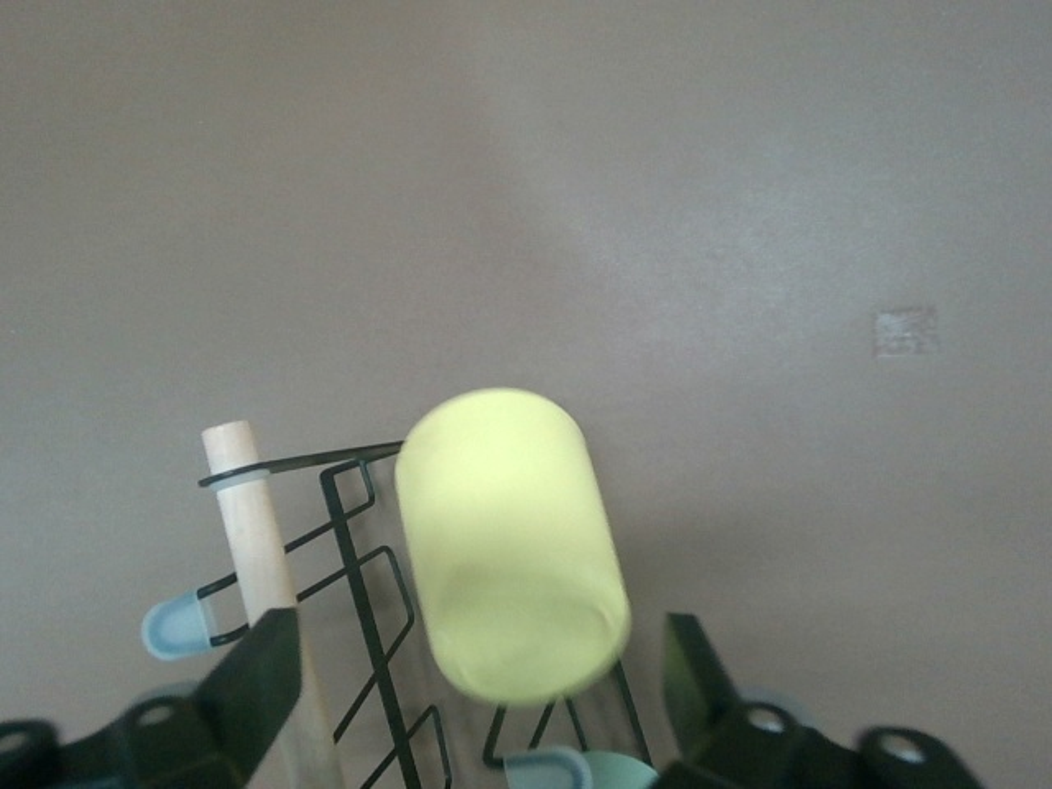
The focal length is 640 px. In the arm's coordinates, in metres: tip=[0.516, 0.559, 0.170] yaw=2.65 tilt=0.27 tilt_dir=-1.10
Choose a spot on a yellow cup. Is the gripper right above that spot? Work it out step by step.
Yellow cup: pixel (512, 543)
Spot straight below the gripper: (514, 598)
Error right in the picture ≈ -0.002 m
Error up in the picture ≈ 0.016 m
Picture right, in the arm's axes = (cos(yaw), sin(yaw)) = (cos(2.65), sin(2.65)) = (-0.882, 0.472)
Picture up, in the arm's axes = (-sin(yaw), cos(yaw)) = (-0.472, -0.882)
Move = error right × picture right + error up × picture up = -0.002 × (-0.882, 0.472) + 0.016 × (-0.472, -0.882) = (-0.006, -0.015) m
Target = tip + move = (0.516, 0.559) + (-0.006, -0.015) = (0.510, 0.544) m
Distance to move = √((-0.006)² + (-0.015)²) = 0.016 m
Lined up (within 0.02 m)? 0.016 < 0.02, so yes
